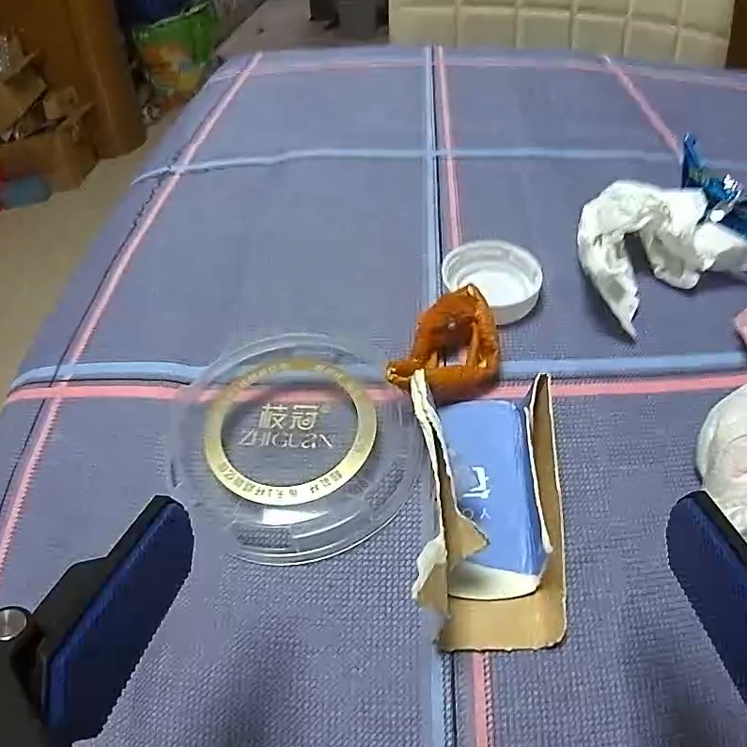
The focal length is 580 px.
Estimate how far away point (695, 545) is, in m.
0.095
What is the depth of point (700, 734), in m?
0.118
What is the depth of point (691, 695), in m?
0.126
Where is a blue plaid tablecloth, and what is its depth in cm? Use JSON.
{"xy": [290, 212], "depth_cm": 27.6}
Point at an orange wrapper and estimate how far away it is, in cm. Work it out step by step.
Position in the image: (455, 344)
Edges: (416, 324), (500, 377)
Apparent size = √((500 − 416)² + (377 − 324)²) = 99 px
True size ≈ 3.4 cm
Depth = focal length × true size ÷ apparent size = 580 × 3.4 ÷ 99 = 19.9 cm
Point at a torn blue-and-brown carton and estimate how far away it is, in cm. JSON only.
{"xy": [497, 504], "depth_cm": 17.0}
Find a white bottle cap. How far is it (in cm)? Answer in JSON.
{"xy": [492, 278], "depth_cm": 22.8}
